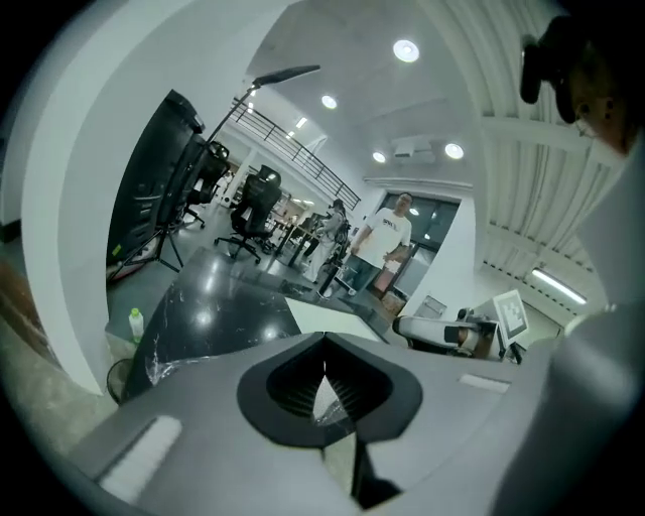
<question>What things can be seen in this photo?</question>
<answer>There are people, office chairs, a dark shiny table, a bottle, a large black screen on a stand, ceiling lights, a railing and a gripper.</answer>
<question>How far off is the spot at pixel 318,180 from whoever took this picture?</question>
<answer>588 cm</answer>
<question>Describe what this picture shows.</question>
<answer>A fisheye view from a gripper shows a bright indoor workspace with a dark glossy table, black office chairs, a large screen on a stand and people standing in the background.</answer>
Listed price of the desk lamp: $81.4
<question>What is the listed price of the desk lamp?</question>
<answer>The desk lamp is listed at $81.4.</answer>
<question>Of the spot at pixel 454,167 and the spot at pixel 335,181, which lies nearer to the camera?</question>
<answer>the spot at pixel 454,167</answer>
<question>farther from camera: the spot at pixel 269,125 than the spot at pixel 241,316?</question>
<answer>yes</answer>
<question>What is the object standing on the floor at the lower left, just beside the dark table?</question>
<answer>It is a bottle with a green label.</answer>
<question>Does the point at 389,235 or the spot at pixel 402,278 sit farther from the camera?</question>
<answer>the spot at pixel 402,278</answer>
